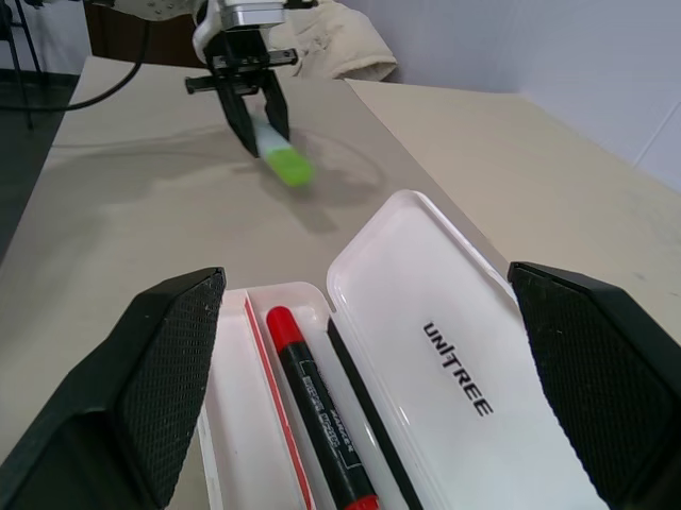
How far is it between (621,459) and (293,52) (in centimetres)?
36.9

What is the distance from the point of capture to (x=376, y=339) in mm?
224

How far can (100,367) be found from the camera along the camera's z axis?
6.1 cm

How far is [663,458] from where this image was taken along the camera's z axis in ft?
0.198

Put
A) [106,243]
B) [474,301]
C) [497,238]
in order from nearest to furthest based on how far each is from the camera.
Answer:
[474,301] → [106,243] → [497,238]

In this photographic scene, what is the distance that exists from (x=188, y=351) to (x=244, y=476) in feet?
0.465

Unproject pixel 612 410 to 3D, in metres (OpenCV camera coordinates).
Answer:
(0.044, 0.025, 0.067)

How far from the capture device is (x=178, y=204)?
0.344m

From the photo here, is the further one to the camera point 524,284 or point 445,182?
point 445,182

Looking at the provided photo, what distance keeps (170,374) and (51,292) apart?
0.227m

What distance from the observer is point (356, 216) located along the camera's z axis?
15.01 inches

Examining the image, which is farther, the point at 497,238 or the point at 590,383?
the point at 497,238

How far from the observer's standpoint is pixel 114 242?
293 mm

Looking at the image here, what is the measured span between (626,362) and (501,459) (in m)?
0.120

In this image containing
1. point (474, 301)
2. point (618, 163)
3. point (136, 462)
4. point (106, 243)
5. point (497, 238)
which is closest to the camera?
point (136, 462)

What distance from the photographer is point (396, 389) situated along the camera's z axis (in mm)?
208

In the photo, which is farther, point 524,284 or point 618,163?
point 618,163

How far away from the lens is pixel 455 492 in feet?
0.573

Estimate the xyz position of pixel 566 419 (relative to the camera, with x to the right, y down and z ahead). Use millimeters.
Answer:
(43, 31, 78)

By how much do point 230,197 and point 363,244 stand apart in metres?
0.166

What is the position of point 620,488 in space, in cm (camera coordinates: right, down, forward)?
(4.4, 3.6, 6.4)

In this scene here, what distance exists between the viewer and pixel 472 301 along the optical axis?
0.190 meters

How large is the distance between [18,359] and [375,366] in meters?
0.181
